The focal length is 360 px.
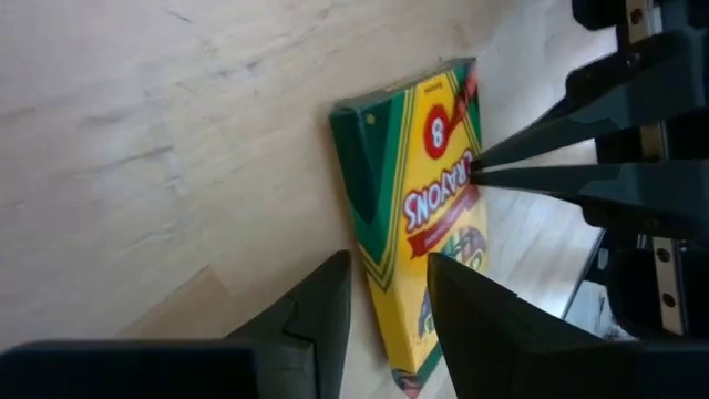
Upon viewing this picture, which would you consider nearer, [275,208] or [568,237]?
[275,208]

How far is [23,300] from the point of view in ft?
0.19

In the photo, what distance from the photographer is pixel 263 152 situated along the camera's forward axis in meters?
0.09

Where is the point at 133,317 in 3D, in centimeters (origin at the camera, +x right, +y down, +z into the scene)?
(-4.4, 2.3, 7.0)

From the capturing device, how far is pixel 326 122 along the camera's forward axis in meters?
0.10

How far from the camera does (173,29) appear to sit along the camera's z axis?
6.7 centimetres

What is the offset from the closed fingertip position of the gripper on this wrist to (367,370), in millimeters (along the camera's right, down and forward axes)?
(-7, 40, 16)

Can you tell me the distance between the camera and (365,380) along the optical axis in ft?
0.41

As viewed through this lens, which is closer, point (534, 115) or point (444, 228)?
point (444, 228)

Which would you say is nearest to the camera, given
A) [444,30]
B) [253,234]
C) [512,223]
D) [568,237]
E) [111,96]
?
[111,96]

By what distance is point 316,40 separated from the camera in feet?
0.30

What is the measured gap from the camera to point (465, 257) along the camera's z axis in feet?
0.52

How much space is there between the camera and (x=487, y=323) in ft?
0.22

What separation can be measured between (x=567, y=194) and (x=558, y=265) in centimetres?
17.3

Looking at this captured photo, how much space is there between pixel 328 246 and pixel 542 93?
0.18m

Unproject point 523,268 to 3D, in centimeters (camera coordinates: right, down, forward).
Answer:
(10.7, 4.2, 23.1)

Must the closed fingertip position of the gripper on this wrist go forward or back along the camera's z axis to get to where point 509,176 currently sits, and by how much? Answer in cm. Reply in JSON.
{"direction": "forward", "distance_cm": 4.4}

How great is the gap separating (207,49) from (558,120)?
140 mm

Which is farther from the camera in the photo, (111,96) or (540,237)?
(540,237)

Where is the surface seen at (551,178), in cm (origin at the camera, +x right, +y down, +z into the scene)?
(8.0, -1.0, 14.8)

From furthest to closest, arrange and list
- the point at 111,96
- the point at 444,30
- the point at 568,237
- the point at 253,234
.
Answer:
the point at 568,237
the point at 444,30
the point at 253,234
the point at 111,96

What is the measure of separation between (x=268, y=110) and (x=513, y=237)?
0.17 metres

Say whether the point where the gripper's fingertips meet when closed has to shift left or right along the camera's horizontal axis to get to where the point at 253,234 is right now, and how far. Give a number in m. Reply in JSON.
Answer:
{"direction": "left", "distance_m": 0.035}

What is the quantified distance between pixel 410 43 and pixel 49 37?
97mm

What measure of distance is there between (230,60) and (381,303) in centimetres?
8.4

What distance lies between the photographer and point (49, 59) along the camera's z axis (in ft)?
0.18

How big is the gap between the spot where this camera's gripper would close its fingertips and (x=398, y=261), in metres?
0.007
